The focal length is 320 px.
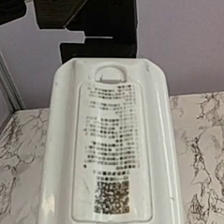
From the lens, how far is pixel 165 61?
749 mm

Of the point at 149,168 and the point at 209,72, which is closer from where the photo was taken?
the point at 149,168

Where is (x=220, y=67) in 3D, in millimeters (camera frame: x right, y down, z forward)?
(262, -107, 729)

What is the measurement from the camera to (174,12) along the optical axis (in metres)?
0.673

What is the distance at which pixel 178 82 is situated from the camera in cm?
77.5

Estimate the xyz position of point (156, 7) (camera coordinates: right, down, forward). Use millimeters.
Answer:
(98, -234, 675)

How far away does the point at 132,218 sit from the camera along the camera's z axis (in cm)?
9.0

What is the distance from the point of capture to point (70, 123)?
11.2cm

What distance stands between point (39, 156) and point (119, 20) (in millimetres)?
491

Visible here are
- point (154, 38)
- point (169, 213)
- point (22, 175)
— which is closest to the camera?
point (169, 213)

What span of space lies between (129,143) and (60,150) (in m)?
0.024

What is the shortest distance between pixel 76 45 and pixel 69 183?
19.3 cm

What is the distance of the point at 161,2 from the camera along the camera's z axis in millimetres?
666

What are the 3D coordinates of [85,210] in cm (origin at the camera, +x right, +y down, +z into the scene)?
(-0.8, 2.9, 9.0)

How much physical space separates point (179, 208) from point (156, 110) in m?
0.038

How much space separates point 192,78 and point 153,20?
17.4 cm

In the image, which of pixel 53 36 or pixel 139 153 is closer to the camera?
pixel 139 153

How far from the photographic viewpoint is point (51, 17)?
15.7 cm

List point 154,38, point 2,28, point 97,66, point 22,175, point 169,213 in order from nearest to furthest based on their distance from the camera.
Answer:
point 169,213, point 97,66, point 22,175, point 154,38, point 2,28

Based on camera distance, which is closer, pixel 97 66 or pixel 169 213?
pixel 169 213

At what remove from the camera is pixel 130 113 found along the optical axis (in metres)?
0.113

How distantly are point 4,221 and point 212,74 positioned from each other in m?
0.571

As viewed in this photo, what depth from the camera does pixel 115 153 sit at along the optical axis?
10.3 cm
